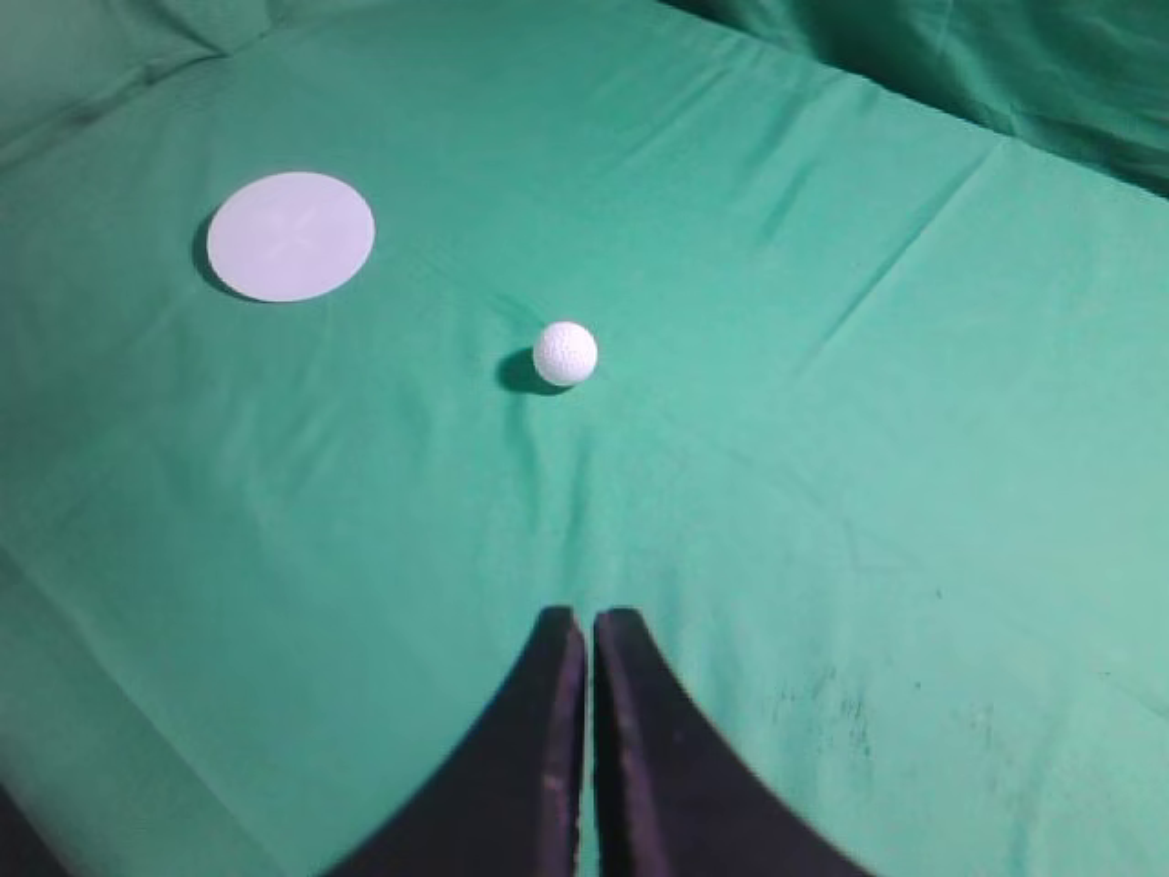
[request] Check whether the width of the white round plate is under 0.06 meters.
[reply] no
[request] What's the actual width across the ball? Tell me briefly.
[reply] Just about 0.039 meters.
[request] How far apart are the white round plate at (289, 236) and the ball at (567, 346) in real space, point to point? Tell me briefly.
[reply] Looks like 0.253 meters.
[request] What's the range from the camera to the white round plate? Tell me briefly.
[reply] Estimated at 0.659 meters.
[request] depth from camera for the ball
Answer in a sentence.
[reply] The ball sits about 0.541 meters away.
